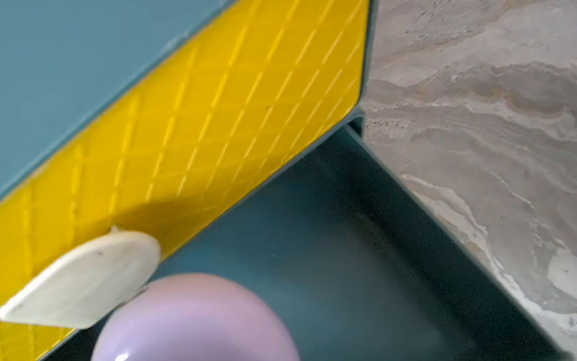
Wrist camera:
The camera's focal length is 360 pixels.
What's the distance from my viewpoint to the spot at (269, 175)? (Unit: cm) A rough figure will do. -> 12 cm.
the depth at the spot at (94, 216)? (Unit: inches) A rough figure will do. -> 3 in.
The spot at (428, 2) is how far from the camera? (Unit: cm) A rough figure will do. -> 33 cm.
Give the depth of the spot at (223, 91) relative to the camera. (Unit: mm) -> 77 mm.
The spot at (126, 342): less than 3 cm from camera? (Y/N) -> N.
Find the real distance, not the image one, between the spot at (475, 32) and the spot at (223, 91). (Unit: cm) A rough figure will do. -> 29 cm.
